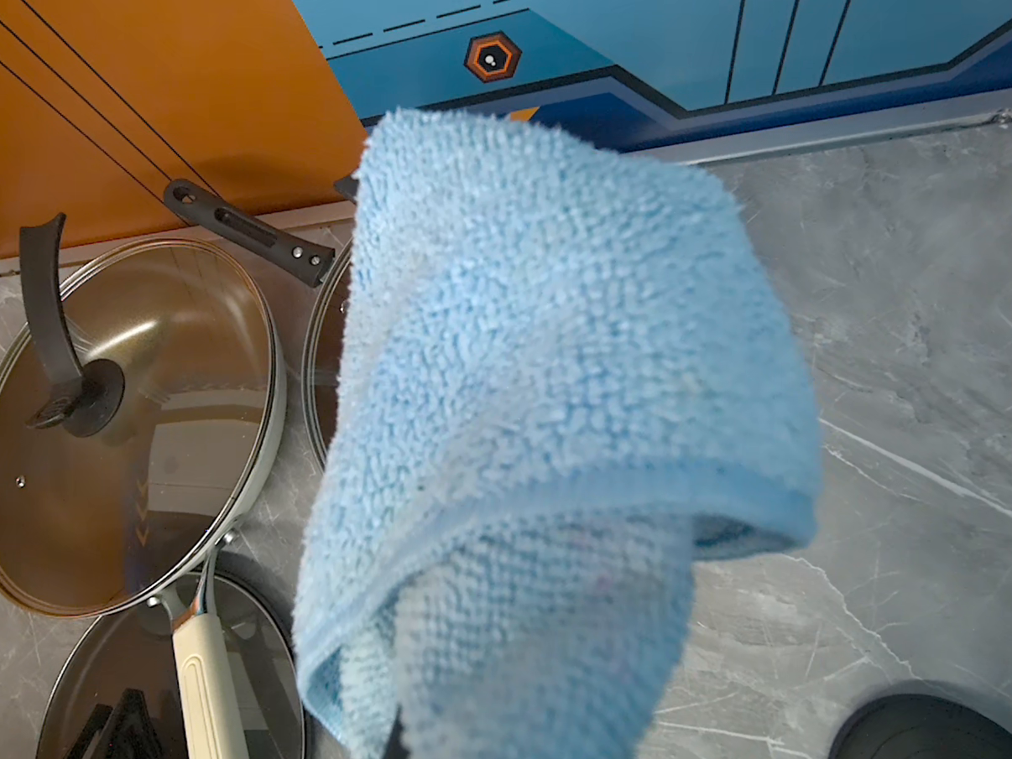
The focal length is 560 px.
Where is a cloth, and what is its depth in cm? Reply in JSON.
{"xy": [575, 439], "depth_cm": 6.8}
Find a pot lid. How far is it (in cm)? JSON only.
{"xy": [100, 499], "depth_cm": 51.6}
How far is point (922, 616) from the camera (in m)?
0.354
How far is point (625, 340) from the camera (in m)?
0.072
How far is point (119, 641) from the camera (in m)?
0.496
